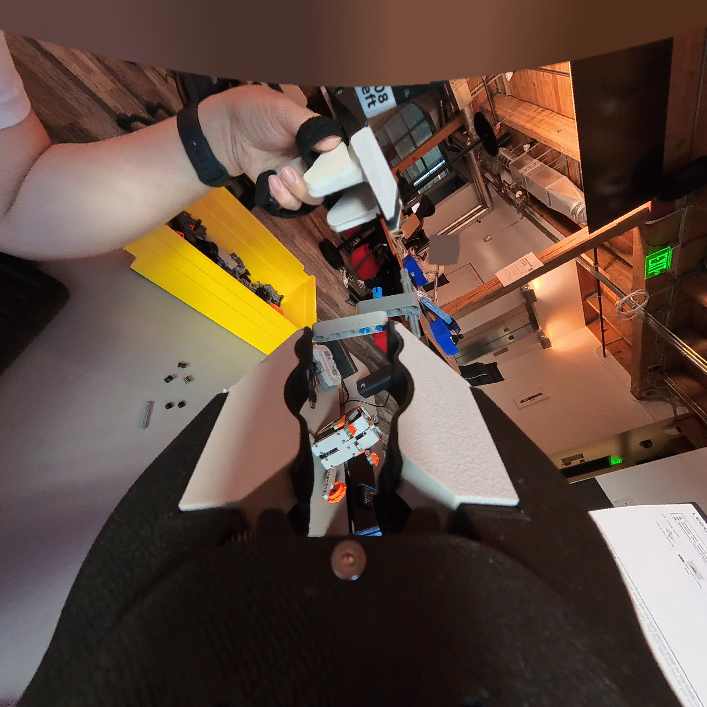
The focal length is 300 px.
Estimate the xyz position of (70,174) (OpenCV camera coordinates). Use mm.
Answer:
(-228, -145, 240)

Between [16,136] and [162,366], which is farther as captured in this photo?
[162,366]

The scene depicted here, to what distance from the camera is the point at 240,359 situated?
0.506m

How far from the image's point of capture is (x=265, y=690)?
38 mm

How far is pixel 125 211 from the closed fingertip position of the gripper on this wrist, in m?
0.253

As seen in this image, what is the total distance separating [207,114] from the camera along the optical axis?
0.793ft

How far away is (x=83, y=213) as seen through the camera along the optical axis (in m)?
0.251

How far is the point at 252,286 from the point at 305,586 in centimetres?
62.8

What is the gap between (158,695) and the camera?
0.038 meters

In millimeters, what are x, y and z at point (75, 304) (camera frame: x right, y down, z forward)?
(-313, -55, 334)

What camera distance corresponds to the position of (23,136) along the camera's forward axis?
22.6cm

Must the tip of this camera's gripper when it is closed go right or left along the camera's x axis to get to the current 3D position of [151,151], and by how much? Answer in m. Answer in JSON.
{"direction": "left", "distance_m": 0.169}

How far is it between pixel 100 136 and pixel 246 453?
2.117 m

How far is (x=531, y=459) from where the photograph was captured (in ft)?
0.235

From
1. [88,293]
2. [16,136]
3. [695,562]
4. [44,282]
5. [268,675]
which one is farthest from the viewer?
[695,562]

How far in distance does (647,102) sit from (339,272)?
2.858 meters

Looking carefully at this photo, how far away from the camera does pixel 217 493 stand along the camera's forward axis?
0.065m

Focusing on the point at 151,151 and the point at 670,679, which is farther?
the point at 670,679

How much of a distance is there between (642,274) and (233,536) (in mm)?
4969

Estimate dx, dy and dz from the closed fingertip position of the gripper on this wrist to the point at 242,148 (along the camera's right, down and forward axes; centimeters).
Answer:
(-9.1, -15.8, 9.5)

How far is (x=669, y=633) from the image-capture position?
0.339 metres

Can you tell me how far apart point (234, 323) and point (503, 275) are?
3.680m

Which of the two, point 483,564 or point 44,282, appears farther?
point 44,282

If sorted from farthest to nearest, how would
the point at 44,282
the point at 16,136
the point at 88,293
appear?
the point at 88,293, the point at 44,282, the point at 16,136

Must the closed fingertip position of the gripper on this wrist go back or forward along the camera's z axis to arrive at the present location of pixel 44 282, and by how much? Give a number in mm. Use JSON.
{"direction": "forward", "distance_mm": 148}

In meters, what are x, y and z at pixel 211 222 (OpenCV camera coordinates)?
(-0.266, -0.245, 0.556)

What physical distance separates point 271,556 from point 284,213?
29.1cm
